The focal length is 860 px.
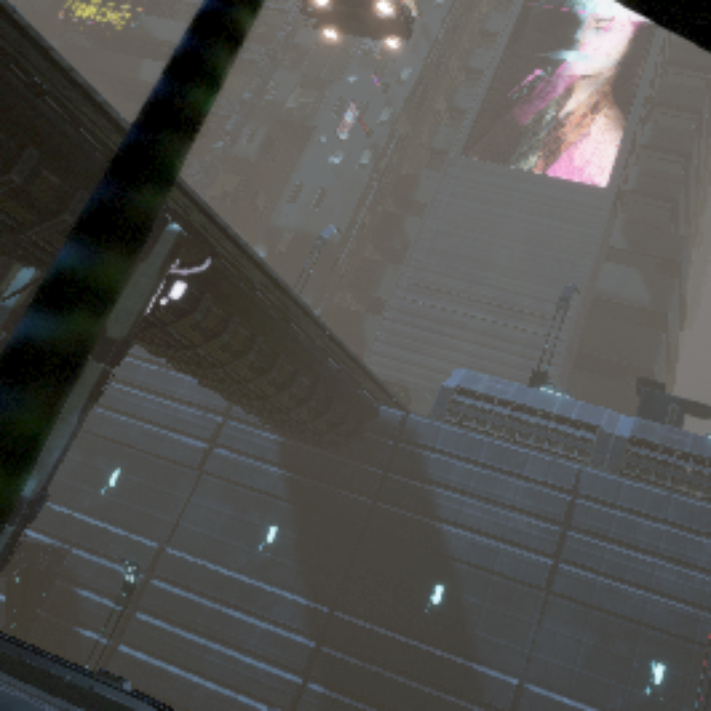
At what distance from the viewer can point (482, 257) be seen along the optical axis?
139 feet

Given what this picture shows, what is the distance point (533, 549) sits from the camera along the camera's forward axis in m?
26.6

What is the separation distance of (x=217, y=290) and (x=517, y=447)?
1221 centimetres

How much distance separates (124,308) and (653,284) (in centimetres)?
3087

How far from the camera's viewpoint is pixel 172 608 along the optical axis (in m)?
29.8

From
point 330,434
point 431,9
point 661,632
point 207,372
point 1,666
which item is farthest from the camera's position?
point 431,9

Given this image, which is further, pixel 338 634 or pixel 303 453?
pixel 303 453

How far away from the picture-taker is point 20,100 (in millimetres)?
13396

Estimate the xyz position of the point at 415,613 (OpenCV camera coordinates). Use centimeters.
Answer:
(208, 729, 2738)

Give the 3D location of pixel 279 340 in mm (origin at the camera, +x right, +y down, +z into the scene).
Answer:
(-1696, -525, 22500)

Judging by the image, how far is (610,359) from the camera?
41.7 meters

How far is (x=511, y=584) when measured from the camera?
26669 millimetres

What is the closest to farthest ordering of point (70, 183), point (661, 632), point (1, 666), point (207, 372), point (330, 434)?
1. point (1, 666)
2. point (70, 183)
3. point (207, 372)
4. point (661, 632)
5. point (330, 434)

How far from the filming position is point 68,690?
11938mm

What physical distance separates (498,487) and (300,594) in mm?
6754

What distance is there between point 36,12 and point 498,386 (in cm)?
4533

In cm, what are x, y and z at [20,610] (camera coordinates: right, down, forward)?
(-949, 713, 3061)

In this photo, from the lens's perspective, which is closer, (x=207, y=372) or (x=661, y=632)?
(x=207, y=372)

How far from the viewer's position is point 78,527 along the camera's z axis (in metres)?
31.7

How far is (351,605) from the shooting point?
2812cm

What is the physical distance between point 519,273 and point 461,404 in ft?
45.7

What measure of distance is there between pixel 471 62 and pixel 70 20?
24815 millimetres

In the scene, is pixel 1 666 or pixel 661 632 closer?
pixel 1 666
